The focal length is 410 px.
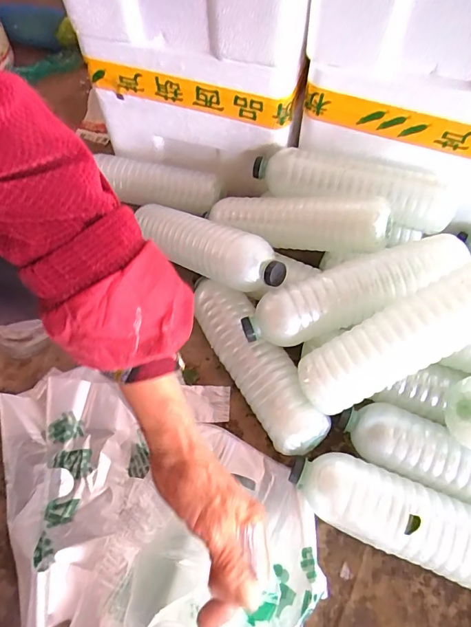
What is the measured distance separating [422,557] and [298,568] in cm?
12.0

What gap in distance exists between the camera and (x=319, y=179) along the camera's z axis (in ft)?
1.835

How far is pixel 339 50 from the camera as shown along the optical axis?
66.6 centimetres

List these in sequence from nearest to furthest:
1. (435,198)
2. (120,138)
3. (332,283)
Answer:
(332,283)
(435,198)
(120,138)

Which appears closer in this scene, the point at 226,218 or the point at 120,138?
the point at 226,218

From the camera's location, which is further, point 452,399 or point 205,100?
point 205,100

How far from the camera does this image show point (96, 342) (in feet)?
0.859

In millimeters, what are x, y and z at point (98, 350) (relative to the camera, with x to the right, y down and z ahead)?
(-88, 24, 264)

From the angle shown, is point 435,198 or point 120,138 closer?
point 435,198

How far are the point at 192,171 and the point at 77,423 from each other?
1.288 ft

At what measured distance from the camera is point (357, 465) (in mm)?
434

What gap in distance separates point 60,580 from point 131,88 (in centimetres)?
59.6

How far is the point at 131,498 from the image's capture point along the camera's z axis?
451mm

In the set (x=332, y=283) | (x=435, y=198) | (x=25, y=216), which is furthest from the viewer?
(x=435, y=198)

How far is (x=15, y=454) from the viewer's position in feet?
1.533

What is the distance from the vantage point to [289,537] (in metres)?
0.431

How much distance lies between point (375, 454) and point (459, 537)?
0.338ft

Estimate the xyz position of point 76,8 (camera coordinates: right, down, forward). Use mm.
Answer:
(-189, -362, 489)

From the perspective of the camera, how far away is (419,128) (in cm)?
51.6

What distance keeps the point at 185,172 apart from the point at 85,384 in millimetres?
342

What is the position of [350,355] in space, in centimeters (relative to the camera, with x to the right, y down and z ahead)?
(11.9, 4.3, 42.7)

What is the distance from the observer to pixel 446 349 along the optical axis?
16.09 inches

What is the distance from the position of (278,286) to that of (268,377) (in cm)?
10.6
